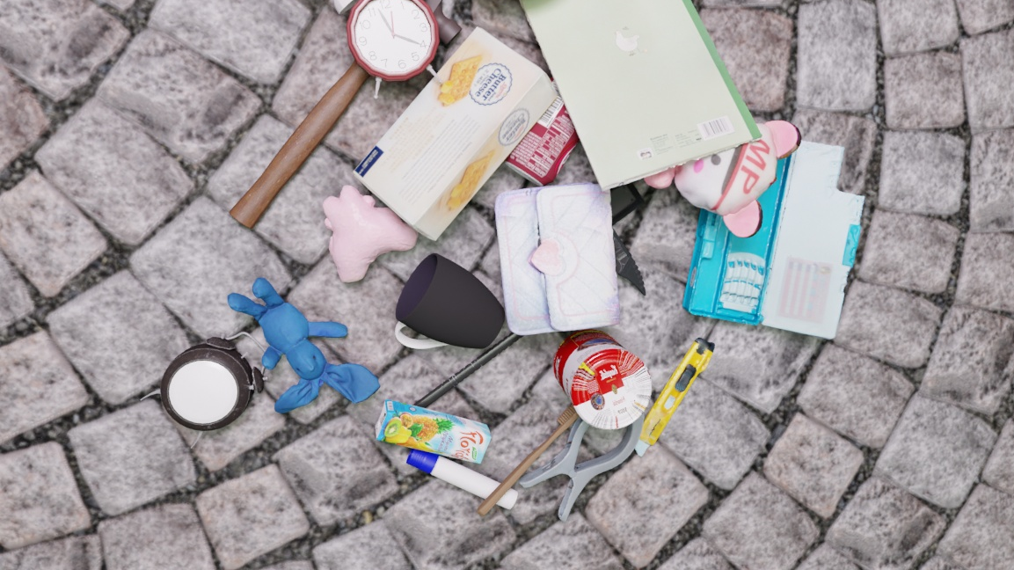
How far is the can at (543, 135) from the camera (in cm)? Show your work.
Edge pixels: (563, 100), (508, 167)
Physical size ≈ 9.5 cm
Size in the image = √((563 - 508)² + (167 - 100)²) = 87 px
Focal length ≈ 810 px
Depth = focal length × physical size / size in the image = 810 × 9.5 / 87 = 88.4 cm
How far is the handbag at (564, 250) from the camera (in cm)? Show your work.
Edge pixels: (550, 185), (565, 332)
Physical size ≈ 16.0 cm
Size in the image = √((565 - 550)² + (332 - 185)²) = 148 px
Depth = focal length × physical size / size in the image = 810 × 16.0 / 148 = 87.6 cm
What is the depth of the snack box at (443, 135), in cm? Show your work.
Edge pixels: (524, 57), (392, 211)
Physical size ≈ 21.4 cm
Size in the image = √((524 - 392)² + (211 - 57)²) = 203 px
Depth = focal length × physical size / size in the image = 810 × 21.4 / 203 = 85.4 cm
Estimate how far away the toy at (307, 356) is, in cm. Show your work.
Edge pixels: (257, 277), (312, 401)
Physical size ≈ 14.4 cm
Size in the image = √((312 - 257)² + (401 - 277)²) = 136 px
Depth = focal length × physical size / size in the image = 810 × 14.4 / 136 = 85.8 cm
